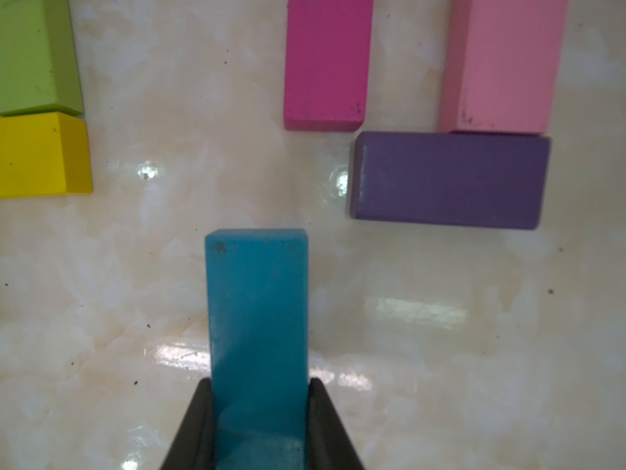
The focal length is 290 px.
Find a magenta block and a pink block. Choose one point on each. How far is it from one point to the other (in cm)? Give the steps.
Magenta block: pixel (325, 62), depth ≈ 10.3 cm
Pink block: pixel (500, 62), depth ≈ 9.7 cm
Difference across the image ≈ 5.8 cm
Depth difference = 10.3 - 9.7 = 0.6 cm
Straight-line distance = √(difference across the image² + depth difference²) = √(5.8² + 0.6²) = 5.8 cm
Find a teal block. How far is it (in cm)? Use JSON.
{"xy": [259, 300], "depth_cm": 7.6}
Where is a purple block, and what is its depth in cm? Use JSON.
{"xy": [447, 181], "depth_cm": 10.2}
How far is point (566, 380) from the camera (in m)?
0.12
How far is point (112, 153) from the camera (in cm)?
12.9
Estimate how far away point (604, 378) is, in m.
0.12
